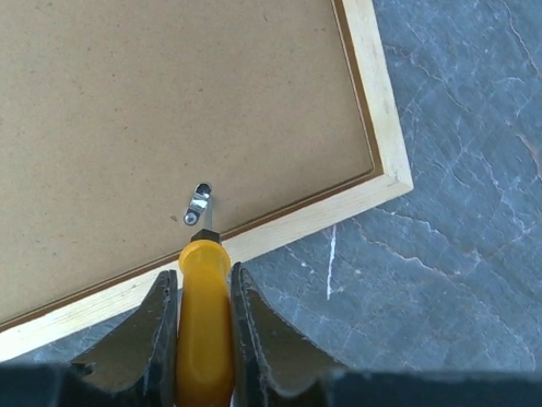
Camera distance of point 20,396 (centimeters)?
3.0 cm
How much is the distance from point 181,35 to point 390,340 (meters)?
0.217 m
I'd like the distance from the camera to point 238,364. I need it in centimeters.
7.5 cm
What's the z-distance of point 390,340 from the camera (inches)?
11.9 in
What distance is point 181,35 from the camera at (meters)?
0.221 m
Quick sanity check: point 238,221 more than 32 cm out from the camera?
no
